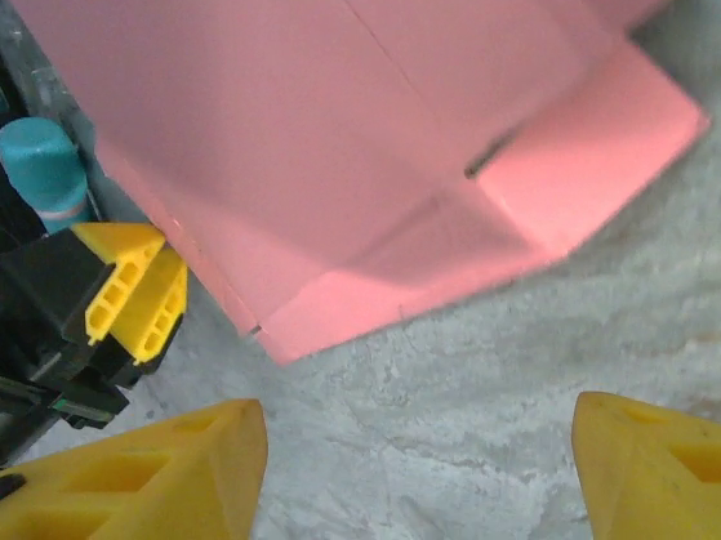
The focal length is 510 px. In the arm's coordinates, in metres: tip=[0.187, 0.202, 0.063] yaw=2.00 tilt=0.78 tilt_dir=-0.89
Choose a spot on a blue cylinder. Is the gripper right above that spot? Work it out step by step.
Blue cylinder: pixel (41, 160)
Going straight down, the gripper lands at: (561, 286)
Error right in the picture: about -0.350 m
Error up in the picture: about -0.066 m, ignoring height (the point only appears above the landing spot because of the viewpoint)
Picture right, in the arm's axes = (cos(yaw), sin(yaw)) = (cos(2.00), sin(2.00)) = (-0.416, 0.909)
Picture up, in the arm's axes = (-sin(yaw), cos(yaw)) = (-0.909, -0.416)
Move = error right * picture right + error up * picture up = -0.350 * (-0.416, 0.909) + (-0.066) * (-0.909, -0.416) = (0.206, -0.291) m
New position = tip + move = (0.187, 0.202) + (0.206, -0.291) = (0.393, -0.089) m
Distance to move = sqrt(0.206^2 + (-0.291)^2) = 0.357 m
Lined up (within 0.02 m)? 0.357 >= 0.02, so no
